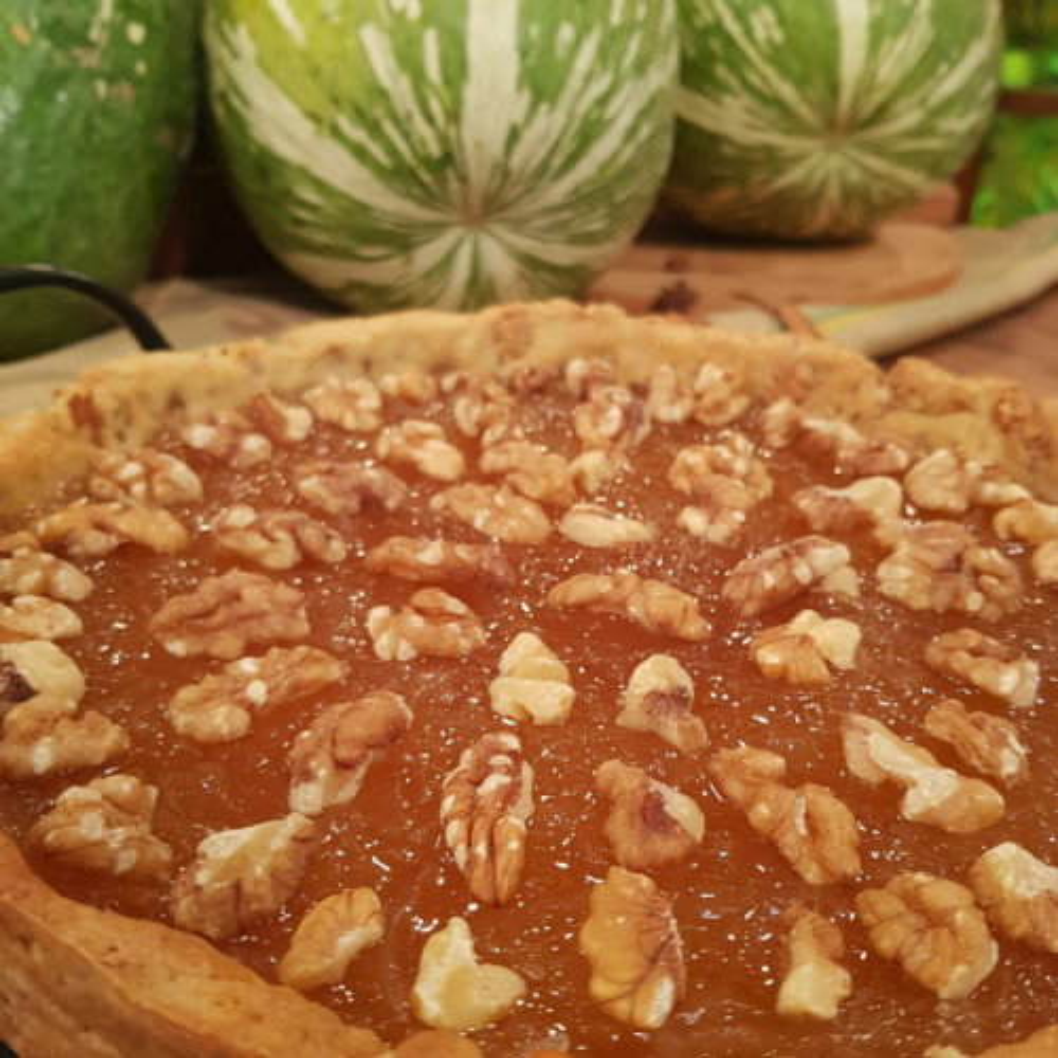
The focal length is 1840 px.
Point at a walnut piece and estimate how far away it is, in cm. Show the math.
Pixel: (250, 690)
Edges: (172, 722), (337, 659)
Apparent span = √((337 − 172)² + (722 − 659)²) = 177 px
Physical span ≈ 2.9 cm
Depth = focal length × physical span / apparent span = 1840 × 2.9 / 177 = 30.1 cm
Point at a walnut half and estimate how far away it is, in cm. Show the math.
Pixel: (633, 951)
Edges: (618, 868), (646, 1029)
Apparent span = √((646 − 618)² + (1029 − 868)²) = 163 px
Physical span ≈ 2.3 cm
Depth = focal length × physical span / apparent span = 1840 × 2.3 / 163 = 26.0 cm
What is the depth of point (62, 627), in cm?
31.4
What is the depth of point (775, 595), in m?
0.338
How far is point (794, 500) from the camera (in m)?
0.371
